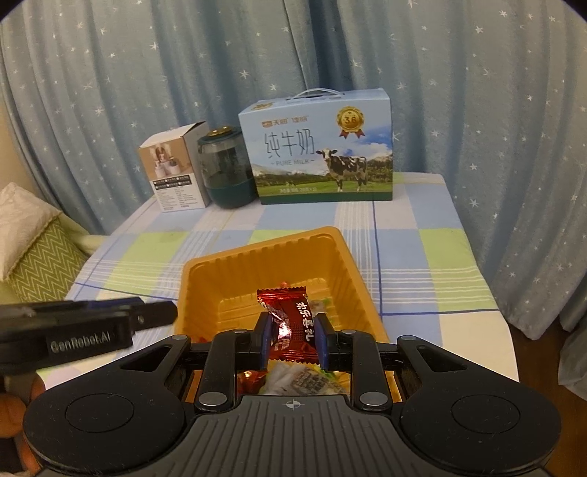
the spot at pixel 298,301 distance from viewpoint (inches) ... 6.0
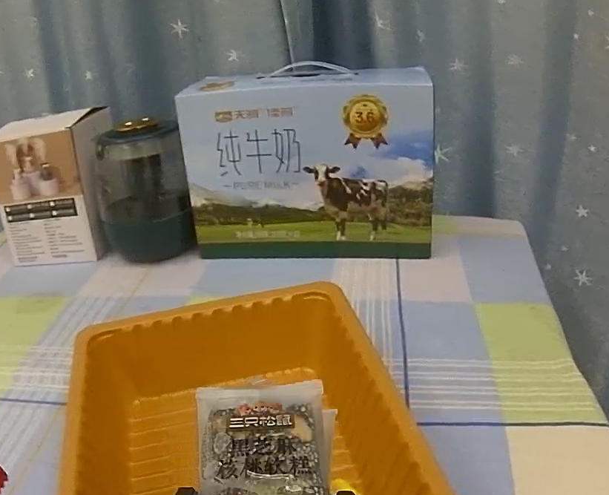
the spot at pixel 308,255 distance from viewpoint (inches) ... 25.4
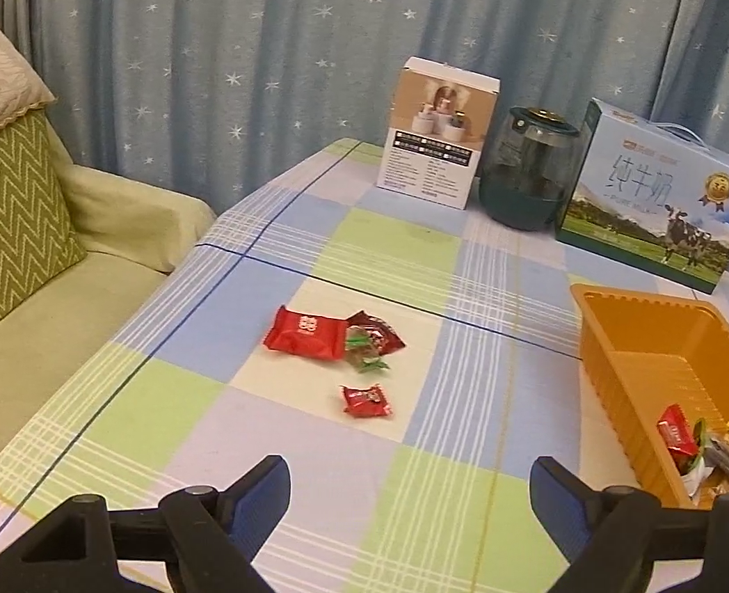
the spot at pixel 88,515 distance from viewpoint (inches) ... 3.2
